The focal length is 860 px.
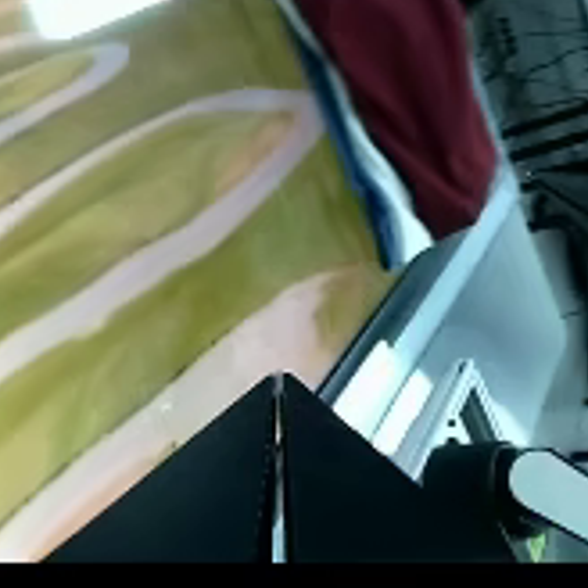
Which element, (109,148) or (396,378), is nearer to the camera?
(109,148)

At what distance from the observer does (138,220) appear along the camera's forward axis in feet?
2.01

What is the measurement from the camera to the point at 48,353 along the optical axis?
531 millimetres

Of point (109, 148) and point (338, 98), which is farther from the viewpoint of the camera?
point (338, 98)

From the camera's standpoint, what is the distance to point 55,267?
0.55 metres

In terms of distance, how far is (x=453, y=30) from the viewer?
902 mm

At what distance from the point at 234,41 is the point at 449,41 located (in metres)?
0.27

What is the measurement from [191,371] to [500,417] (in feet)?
1.77

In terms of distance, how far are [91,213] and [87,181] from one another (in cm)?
2.2

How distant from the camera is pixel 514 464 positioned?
802 mm

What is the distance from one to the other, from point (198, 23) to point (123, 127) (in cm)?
14.2

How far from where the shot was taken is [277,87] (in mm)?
781

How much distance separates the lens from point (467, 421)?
96.2cm

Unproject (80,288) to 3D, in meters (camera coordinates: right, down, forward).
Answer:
(-0.139, -0.003, 0.560)

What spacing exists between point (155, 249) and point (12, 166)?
12.8 cm

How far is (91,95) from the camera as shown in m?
0.59

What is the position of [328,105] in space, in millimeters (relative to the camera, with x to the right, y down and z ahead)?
(33, -185, 843)

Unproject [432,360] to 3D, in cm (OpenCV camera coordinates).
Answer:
(15.0, 7.2, 94.0)

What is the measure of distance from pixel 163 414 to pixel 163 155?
192 mm

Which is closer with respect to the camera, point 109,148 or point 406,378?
point 109,148

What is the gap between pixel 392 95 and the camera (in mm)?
871
